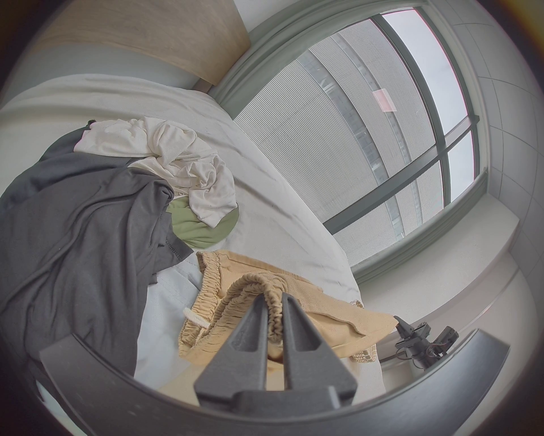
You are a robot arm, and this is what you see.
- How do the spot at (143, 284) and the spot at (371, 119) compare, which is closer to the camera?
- The spot at (143, 284).
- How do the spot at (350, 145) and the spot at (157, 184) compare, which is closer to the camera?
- The spot at (157, 184).
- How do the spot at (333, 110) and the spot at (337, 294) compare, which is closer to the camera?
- The spot at (337, 294).
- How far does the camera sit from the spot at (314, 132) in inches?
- 41.1 in.
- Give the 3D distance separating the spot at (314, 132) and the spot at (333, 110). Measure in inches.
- 9.3 in.
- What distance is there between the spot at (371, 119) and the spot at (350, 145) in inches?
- 12.1 in.
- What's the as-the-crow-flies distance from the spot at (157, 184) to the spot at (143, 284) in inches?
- 5.3 in.
